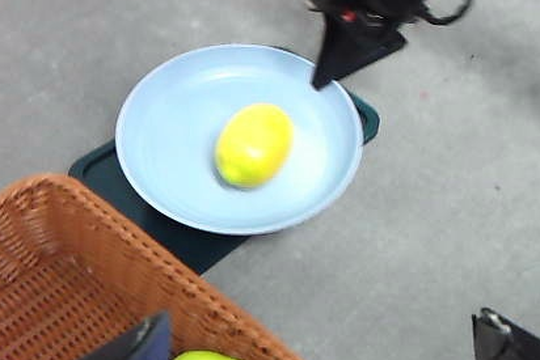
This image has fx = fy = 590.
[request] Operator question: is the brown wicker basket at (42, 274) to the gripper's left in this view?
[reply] Yes.
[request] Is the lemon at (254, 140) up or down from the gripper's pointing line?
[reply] Down.
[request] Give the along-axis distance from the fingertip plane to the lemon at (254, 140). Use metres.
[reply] 0.390 m.
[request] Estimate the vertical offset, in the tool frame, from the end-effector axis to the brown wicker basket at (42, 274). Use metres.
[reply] 0.140 m down.
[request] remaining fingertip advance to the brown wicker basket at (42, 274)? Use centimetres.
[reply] 30.8 cm.
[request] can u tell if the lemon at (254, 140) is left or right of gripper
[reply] Left.
